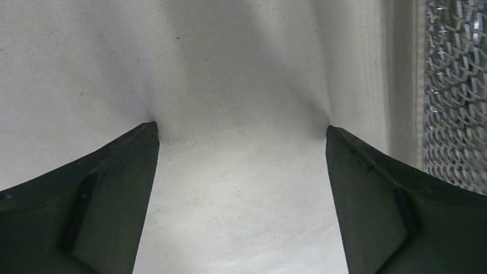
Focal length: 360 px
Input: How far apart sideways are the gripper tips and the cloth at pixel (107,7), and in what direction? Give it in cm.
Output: 4.5 cm to the left, roughly.
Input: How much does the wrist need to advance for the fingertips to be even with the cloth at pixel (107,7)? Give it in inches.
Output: 0.7 in or so.
